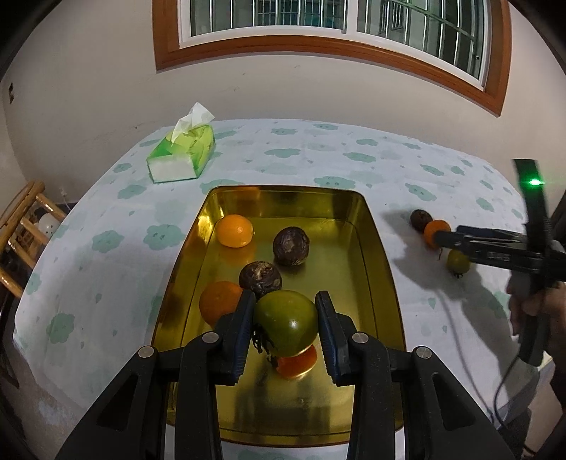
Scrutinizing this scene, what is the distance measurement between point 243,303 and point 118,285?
0.202 m

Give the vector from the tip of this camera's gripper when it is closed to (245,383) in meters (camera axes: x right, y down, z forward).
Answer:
(-0.031, 0.081, 0.015)

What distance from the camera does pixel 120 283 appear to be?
200 mm

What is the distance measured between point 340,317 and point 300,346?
1.07 inches

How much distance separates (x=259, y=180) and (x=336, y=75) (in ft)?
1.975

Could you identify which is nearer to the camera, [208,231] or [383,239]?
[208,231]

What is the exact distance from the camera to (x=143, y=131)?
30.35 inches

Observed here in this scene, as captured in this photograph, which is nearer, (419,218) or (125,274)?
(125,274)

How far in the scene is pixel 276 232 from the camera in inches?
10.03

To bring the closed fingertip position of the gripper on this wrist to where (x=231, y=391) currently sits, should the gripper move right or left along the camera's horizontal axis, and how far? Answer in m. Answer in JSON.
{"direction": "left", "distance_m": 0.042}

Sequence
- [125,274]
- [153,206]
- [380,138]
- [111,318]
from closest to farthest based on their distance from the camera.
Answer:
[111,318]
[125,274]
[153,206]
[380,138]

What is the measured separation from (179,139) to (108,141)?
0.955m

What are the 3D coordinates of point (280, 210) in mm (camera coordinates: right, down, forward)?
(-4, -35, 259)

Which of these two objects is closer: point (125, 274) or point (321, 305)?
point (321, 305)

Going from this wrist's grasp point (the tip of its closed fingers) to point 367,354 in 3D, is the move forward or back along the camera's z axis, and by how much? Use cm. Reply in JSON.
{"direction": "back", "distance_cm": 6.4}

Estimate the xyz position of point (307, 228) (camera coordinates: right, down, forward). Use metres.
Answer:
(0.028, -0.014, 0.261)

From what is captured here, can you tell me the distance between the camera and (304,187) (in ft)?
0.777

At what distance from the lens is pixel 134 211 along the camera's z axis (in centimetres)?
28.6

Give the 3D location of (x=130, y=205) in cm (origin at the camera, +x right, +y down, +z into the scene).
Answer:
(-25.8, -5.8, 29.7)

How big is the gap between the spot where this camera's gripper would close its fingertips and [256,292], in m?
0.057

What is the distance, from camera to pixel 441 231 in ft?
0.659

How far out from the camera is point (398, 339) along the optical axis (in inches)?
5.11

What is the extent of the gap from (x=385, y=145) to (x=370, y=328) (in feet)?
1.502

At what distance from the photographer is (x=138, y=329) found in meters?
0.168

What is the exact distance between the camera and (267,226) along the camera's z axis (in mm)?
260

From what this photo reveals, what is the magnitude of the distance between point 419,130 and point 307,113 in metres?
0.467

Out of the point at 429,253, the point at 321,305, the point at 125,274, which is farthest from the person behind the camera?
the point at 429,253
